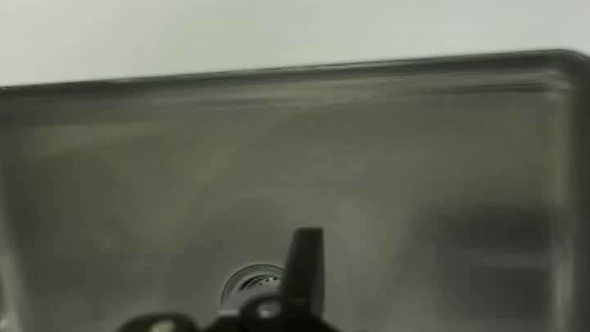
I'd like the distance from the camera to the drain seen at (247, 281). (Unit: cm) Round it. about 71cm
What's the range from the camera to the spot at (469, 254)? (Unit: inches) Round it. about 24in
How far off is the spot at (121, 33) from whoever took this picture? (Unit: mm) about 548mm
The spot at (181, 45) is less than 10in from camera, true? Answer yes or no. no
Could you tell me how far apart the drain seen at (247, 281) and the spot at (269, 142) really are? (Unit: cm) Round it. about 17cm
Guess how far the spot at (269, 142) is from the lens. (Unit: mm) about 663mm
